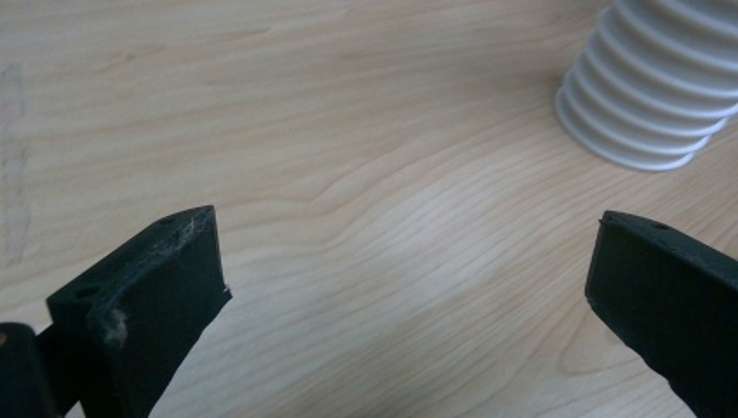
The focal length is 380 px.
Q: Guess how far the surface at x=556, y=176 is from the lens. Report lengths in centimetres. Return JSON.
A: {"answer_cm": 20.8}
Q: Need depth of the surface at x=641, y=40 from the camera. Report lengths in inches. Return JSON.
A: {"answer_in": 7.2}
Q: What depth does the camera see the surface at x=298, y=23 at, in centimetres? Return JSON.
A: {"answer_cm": 28.7}
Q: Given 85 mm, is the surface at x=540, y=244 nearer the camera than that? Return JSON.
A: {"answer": false}
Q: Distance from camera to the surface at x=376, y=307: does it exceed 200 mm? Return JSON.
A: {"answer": false}
